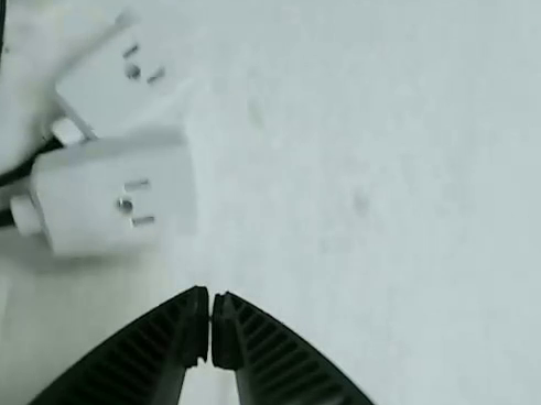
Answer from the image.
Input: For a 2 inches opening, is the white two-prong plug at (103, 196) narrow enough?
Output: Yes.
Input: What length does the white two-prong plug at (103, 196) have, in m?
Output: Around 0.052 metres.
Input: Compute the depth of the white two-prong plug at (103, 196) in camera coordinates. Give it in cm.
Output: Around 14.1 centimetres.
